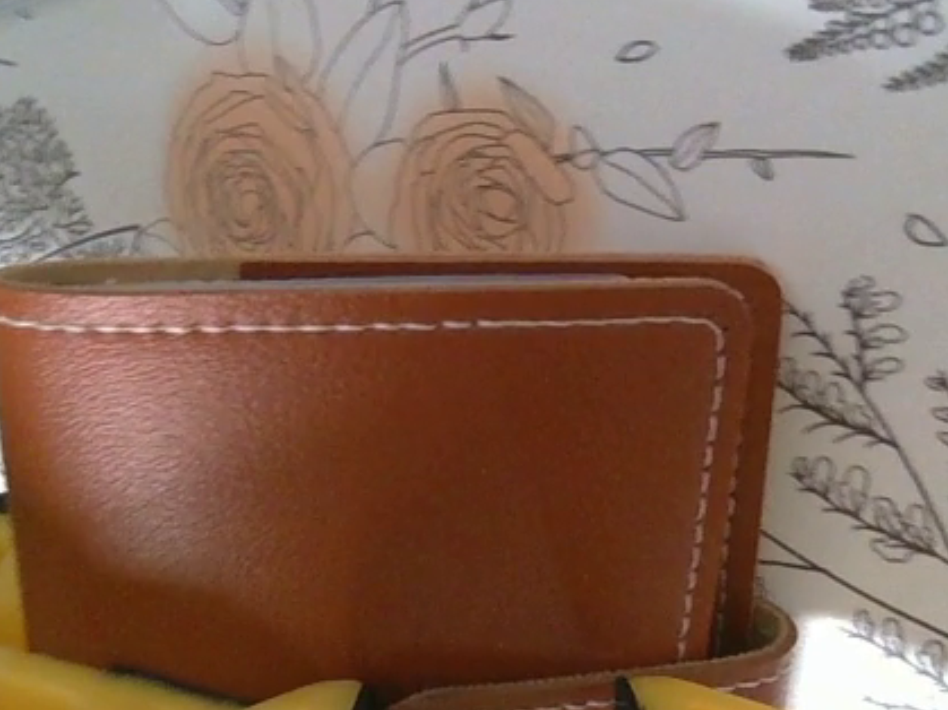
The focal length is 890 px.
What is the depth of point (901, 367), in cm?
9.1
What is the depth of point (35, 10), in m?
0.152
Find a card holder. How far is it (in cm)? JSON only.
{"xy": [403, 475], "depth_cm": 8.3}
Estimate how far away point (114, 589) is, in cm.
8.8
